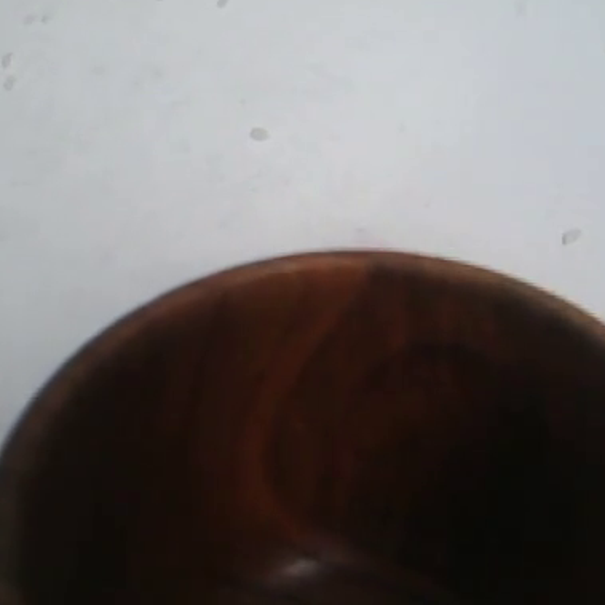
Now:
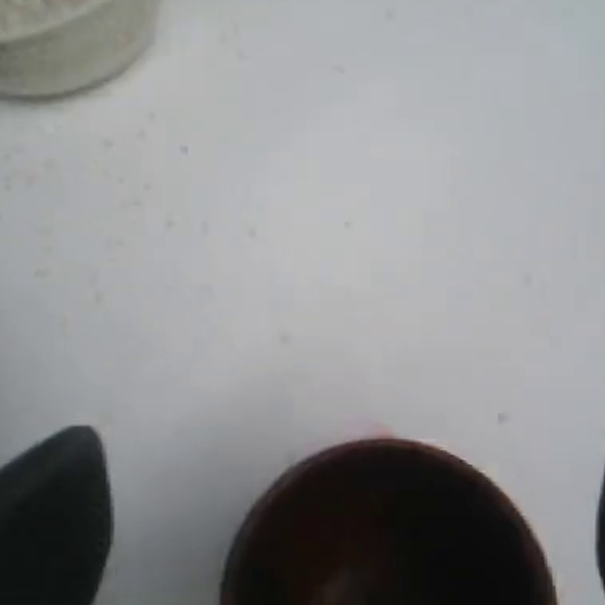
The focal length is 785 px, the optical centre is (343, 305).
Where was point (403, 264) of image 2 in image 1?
out of view
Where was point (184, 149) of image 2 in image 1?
out of view
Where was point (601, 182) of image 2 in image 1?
out of view
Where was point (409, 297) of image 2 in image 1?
[442, 43]
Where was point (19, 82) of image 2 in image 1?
out of view
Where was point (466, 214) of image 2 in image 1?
out of view
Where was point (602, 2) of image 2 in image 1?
out of view
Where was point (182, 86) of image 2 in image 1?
out of view
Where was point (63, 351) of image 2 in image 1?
out of view
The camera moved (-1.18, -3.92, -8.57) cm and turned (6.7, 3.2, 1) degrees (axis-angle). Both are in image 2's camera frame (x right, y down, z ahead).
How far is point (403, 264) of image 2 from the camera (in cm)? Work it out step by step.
In image 1: out of view, so can't triangulate
Depth by eye ≈ 29.6 cm
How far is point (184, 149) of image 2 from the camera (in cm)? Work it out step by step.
In image 1: out of view, so can't triangulate
Depth by eye ≈ 33.1 cm
